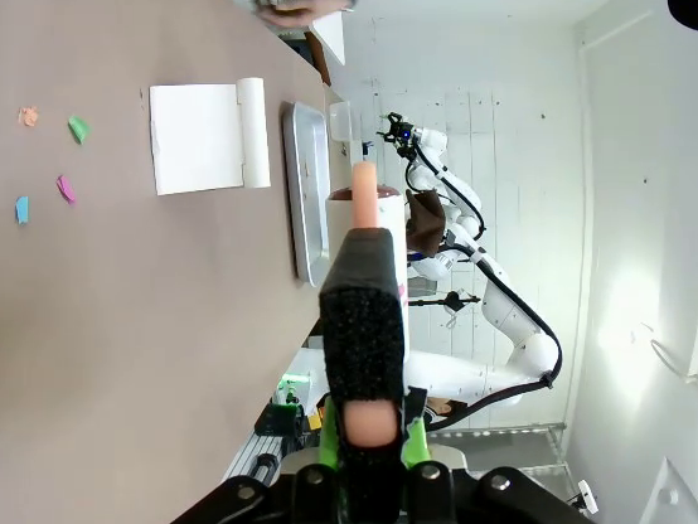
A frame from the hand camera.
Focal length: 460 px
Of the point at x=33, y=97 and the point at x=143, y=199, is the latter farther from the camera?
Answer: yes
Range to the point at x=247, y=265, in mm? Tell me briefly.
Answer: About 621 millimeters from the camera.
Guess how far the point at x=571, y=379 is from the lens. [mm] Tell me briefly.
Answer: It's 3966 millimeters away.
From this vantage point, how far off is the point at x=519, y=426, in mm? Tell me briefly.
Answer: Around 4193 millimeters.
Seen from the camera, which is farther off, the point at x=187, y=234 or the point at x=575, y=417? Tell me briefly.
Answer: The farther one is the point at x=575, y=417.
